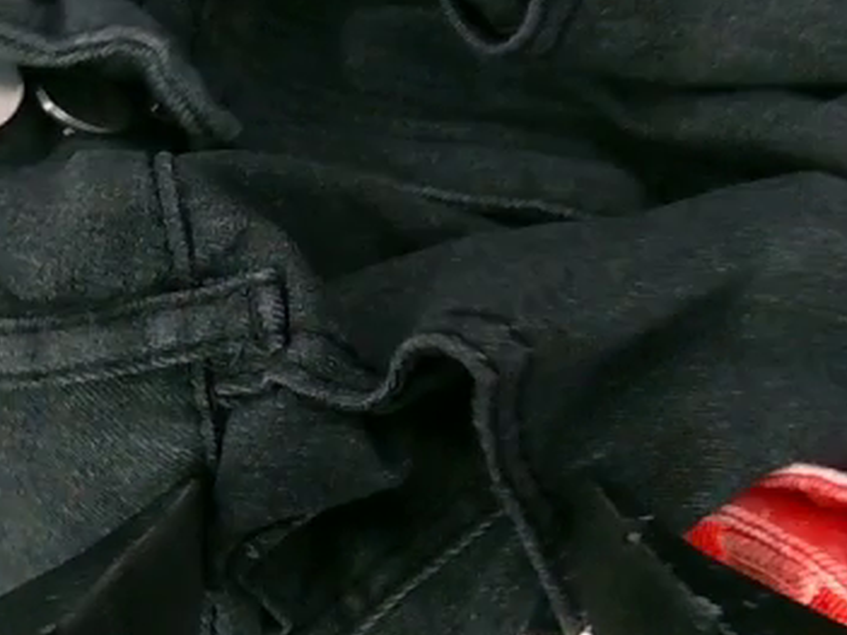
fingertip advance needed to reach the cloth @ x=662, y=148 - 8 cm
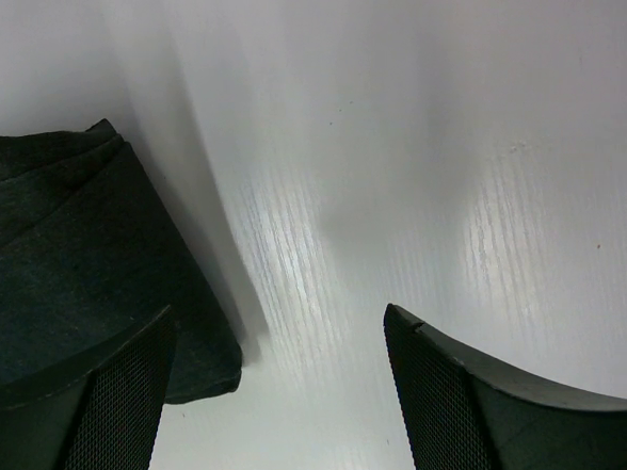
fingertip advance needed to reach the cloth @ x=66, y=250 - 5 cm
